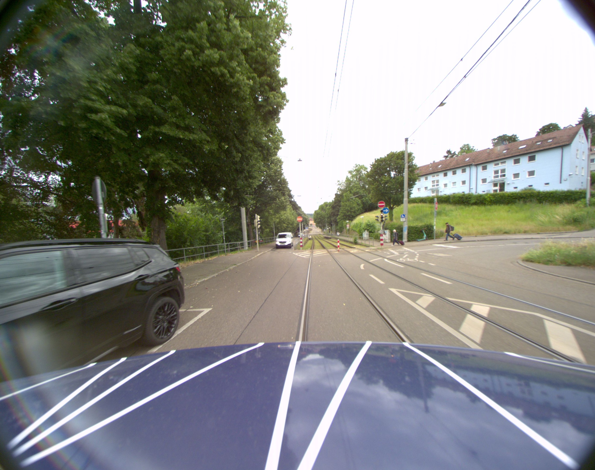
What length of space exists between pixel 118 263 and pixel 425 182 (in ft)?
218

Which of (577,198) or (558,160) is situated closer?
(577,198)

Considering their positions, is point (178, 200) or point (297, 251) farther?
point (297, 251)

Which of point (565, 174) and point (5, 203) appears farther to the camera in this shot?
point (565, 174)

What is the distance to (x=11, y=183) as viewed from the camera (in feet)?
29.1

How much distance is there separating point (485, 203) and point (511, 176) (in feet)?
43.3

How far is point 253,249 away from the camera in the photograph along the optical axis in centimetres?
2400

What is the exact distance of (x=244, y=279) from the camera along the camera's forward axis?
8.43 meters

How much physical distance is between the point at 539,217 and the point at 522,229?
514 cm

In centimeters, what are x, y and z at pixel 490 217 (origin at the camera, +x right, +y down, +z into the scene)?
(2440, -246, 2654)

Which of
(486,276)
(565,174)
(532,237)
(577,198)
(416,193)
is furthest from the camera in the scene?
(416,193)

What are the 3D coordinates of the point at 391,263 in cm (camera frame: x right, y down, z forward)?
(481, 138, 1085)

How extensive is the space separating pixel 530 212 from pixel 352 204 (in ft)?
136

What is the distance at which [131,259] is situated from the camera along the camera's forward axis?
3.02 meters

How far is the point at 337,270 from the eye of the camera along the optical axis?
374 inches

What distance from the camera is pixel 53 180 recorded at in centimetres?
1147

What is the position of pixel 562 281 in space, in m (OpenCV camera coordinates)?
(7.97, 1.32, 6.32)

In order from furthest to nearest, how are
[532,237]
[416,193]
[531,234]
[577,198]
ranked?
[416,193] > [577,198] > [531,234] > [532,237]

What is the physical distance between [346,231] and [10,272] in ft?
193

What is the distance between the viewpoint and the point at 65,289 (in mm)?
2128

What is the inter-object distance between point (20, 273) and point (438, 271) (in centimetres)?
1040

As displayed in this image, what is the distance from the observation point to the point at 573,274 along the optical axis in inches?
269

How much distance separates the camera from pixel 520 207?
2845 centimetres
